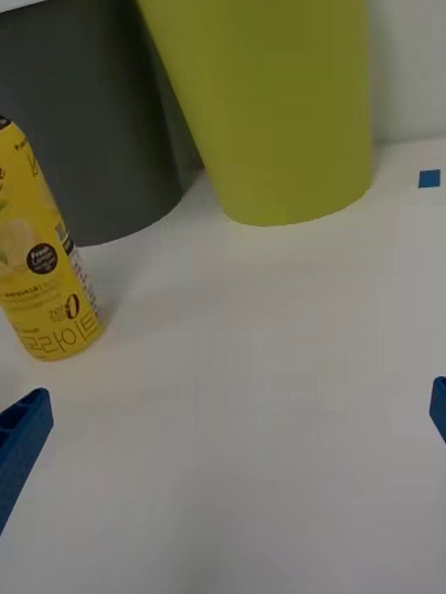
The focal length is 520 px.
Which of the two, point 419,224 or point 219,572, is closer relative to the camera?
point 219,572

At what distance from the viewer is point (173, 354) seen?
14.07 inches

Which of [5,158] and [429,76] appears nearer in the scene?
[5,158]

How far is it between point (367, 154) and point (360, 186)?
32 mm

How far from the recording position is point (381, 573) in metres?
0.211

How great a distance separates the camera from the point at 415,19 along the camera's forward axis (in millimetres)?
473

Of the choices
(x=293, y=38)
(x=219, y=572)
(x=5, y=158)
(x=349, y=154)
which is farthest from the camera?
(x=349, y=154)

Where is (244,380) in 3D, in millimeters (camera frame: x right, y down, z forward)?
(13, 50, 319)

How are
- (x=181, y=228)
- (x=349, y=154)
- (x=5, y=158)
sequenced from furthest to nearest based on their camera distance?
(x=181, y=228) → (x=349, y=154) → (x=5, y=158)

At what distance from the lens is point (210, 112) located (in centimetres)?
41.6

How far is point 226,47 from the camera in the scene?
0.371 meters

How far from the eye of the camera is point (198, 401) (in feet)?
1.033

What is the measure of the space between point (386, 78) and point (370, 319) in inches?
12.42

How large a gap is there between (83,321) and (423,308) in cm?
23.5

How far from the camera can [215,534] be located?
0.244 meters

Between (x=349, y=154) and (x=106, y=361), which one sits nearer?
(x=106, y=361)

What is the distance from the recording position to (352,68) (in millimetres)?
401

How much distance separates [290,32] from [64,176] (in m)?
0.250

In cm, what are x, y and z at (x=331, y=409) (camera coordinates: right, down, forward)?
(5.9, 6.0, 28.3)

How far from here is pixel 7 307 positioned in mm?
362

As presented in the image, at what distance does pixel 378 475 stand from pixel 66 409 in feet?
0.649

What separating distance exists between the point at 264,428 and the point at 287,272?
0.151 metres

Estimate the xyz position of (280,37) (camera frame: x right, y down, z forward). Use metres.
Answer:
(0.042, -0.192, 0.362)
